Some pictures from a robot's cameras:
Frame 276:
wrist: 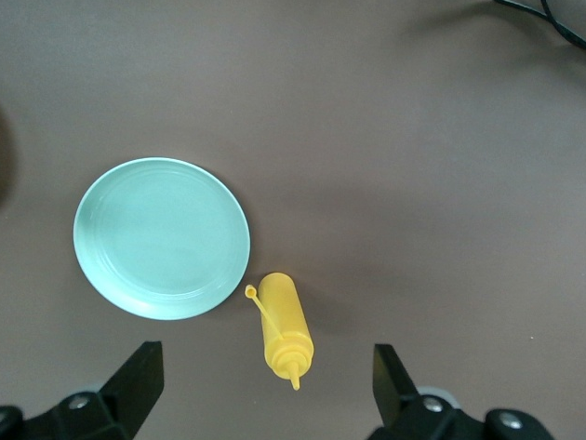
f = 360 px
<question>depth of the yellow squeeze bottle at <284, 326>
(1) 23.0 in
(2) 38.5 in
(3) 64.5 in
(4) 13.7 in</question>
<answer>4</answer>
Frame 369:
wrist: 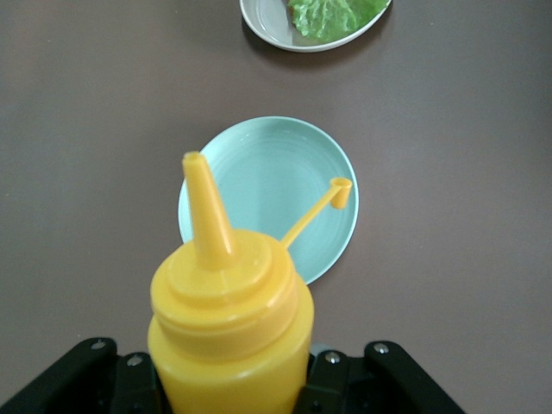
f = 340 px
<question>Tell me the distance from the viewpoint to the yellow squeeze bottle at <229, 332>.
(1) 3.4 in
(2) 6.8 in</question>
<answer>1</answer>
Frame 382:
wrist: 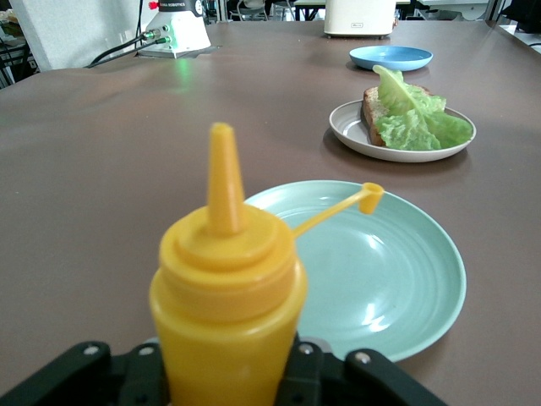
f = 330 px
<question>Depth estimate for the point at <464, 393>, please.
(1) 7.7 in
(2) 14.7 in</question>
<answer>1</answer>
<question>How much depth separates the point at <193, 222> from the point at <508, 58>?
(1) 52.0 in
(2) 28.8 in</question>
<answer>2</answer>
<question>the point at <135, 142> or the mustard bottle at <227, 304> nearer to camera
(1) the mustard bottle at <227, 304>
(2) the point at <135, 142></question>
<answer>1</answer>
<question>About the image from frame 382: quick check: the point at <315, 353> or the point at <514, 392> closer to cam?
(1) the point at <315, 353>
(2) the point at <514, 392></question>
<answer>1</answer>
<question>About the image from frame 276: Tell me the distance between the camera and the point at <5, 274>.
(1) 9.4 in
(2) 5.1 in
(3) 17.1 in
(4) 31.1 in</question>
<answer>3</answer>
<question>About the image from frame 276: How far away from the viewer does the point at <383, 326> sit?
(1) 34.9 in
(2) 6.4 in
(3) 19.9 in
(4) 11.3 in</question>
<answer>3</answer>
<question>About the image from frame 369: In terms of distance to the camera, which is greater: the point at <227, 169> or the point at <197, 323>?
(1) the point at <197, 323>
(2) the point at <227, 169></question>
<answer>2</answer>
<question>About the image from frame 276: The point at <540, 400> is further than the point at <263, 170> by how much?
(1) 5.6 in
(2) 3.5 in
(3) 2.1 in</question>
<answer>1</answer>
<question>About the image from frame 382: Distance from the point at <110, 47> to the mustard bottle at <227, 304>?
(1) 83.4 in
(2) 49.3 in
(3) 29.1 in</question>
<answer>2</answer>
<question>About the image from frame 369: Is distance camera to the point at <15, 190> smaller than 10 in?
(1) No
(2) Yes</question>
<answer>1</answer>
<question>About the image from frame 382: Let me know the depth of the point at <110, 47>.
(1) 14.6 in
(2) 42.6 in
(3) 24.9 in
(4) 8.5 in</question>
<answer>2</answer>
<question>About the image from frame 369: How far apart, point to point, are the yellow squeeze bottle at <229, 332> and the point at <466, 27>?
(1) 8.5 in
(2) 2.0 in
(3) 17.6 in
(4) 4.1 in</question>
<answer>3</answer>
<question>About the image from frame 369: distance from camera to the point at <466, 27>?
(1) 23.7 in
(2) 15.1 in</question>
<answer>2</answer>
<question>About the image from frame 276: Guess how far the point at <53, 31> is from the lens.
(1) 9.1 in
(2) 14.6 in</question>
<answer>2</answer>
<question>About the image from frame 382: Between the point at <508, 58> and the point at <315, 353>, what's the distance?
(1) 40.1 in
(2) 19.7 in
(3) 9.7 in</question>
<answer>1</answer>
